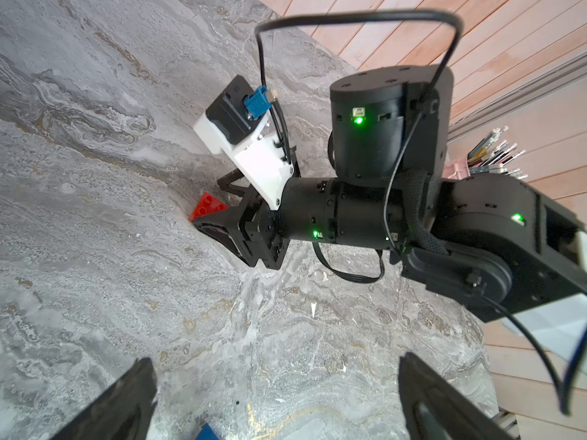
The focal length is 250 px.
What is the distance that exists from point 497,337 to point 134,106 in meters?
0.89

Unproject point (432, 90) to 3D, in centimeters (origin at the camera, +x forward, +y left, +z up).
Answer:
(13.5, -7.2, 6.3)

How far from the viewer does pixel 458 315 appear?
576mm

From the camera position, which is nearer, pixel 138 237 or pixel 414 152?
pixel 414 152

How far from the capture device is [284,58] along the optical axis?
1.435ft

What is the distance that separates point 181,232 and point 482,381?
27.62 inches

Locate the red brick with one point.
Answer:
(207, 205)

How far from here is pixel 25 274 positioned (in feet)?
0.61

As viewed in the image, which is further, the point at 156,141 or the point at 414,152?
the point at 156,141

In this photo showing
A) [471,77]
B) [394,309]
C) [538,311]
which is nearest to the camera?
[538,311]

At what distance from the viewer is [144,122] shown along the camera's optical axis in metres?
0.27

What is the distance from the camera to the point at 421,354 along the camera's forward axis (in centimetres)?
46.4

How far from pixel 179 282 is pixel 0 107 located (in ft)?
0.70

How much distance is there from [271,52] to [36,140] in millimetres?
350

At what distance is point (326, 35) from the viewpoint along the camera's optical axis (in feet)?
1.64

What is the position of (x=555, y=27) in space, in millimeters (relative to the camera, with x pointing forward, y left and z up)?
(542, -523, 362)

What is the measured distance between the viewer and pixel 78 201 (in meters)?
0.22

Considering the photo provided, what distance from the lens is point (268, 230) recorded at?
213 millimetres
